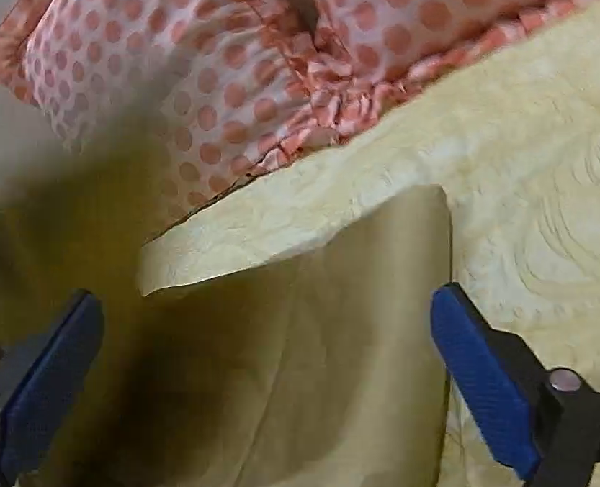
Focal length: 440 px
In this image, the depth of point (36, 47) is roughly 60 cm.
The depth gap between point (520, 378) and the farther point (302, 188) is 37 cm.
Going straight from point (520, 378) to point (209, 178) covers 55 cm.
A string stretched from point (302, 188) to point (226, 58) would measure 21 cm.
